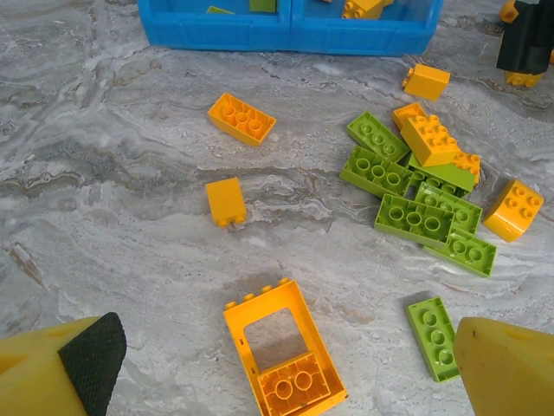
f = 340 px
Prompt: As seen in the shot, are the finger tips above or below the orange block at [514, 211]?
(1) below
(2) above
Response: (1)

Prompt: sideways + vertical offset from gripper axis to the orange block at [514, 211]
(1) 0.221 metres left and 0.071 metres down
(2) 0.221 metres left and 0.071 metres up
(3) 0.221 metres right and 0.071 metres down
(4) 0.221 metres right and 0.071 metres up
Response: (3)

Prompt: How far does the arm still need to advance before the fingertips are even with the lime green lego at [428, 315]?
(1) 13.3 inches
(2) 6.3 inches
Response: (2)

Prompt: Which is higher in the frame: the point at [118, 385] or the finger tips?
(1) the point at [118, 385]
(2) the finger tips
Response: (2)

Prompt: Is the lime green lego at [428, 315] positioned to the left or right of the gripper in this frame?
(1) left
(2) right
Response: (2)

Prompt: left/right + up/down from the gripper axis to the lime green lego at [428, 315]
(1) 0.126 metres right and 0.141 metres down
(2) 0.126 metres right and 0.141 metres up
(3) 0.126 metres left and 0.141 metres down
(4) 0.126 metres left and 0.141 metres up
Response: (1)

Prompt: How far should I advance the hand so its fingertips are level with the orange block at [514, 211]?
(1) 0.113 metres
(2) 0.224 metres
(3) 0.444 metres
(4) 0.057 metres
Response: (2)

